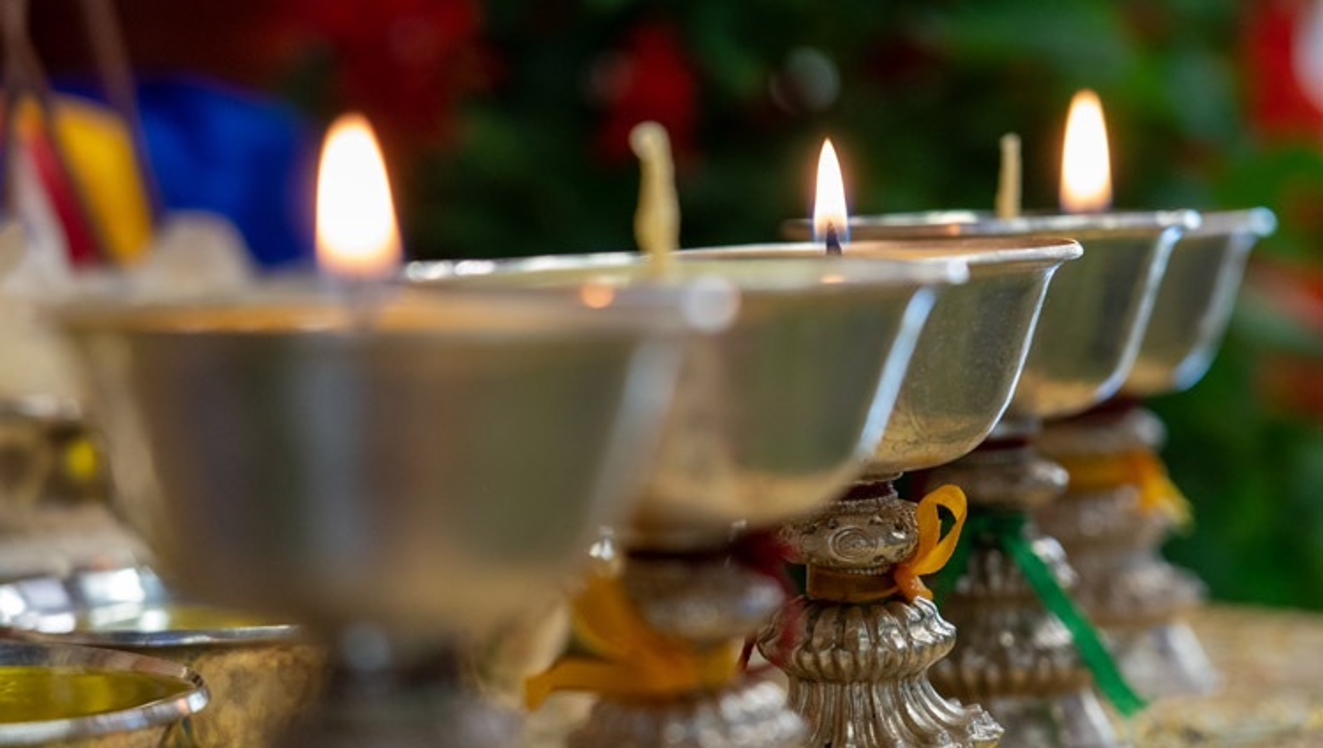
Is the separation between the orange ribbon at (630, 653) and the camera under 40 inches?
yes
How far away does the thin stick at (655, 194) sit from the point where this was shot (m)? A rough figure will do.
The depth is 0.51 metres.
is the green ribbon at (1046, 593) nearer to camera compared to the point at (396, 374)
no
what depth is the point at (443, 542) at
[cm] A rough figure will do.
42 centimetres, roughly.
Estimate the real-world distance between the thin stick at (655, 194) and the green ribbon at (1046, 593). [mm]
I get 180 millimetres.
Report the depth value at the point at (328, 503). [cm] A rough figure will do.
41 centimetres from the camera.
